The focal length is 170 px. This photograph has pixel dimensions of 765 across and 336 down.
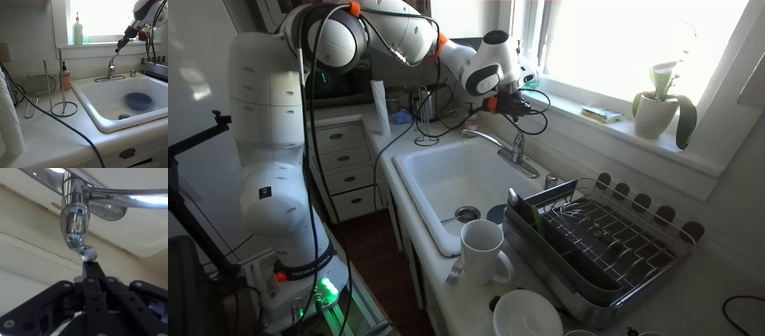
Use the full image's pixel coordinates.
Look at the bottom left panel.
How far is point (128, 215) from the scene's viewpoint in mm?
396

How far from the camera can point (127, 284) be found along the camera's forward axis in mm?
484

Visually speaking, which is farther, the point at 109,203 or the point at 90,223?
the point at 90,223

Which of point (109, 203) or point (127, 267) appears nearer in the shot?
point (109, 203)

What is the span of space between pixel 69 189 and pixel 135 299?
0.750 ft

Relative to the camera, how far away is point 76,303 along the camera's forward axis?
0.125m

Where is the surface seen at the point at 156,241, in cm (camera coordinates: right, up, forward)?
(18.3, 2.7, 47.1)

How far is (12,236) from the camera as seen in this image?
1.044ft

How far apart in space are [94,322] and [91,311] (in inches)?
0.40

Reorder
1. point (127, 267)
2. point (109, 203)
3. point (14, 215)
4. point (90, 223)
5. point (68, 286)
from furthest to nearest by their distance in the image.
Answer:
point (127, 267), point (90, 223), point (14, 215), point (109, 203), point (68, 286)

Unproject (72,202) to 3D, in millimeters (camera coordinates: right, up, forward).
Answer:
(-18, 74, 256)

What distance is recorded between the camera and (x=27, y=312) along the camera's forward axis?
89 millimetres

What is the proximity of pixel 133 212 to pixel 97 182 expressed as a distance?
111mm

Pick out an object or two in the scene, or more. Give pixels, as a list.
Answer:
- faucet (75, 220)

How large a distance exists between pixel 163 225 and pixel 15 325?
0.417 meters

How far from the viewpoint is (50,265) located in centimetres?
35.6

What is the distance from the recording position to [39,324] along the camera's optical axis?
3.36 inches

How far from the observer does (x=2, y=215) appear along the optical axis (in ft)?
1.031
